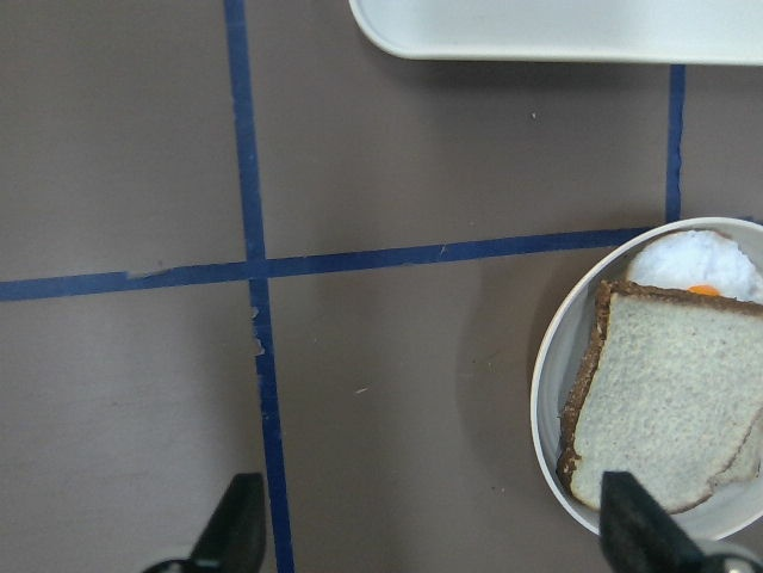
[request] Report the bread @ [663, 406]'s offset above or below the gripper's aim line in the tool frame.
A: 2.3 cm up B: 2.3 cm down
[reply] B
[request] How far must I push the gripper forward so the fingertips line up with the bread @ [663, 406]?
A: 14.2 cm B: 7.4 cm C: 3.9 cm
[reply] A
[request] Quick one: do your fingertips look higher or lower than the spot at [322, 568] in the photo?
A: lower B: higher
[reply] B
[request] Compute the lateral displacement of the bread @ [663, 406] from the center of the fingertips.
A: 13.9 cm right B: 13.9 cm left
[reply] A
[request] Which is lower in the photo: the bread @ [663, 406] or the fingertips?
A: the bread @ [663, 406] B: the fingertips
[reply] B
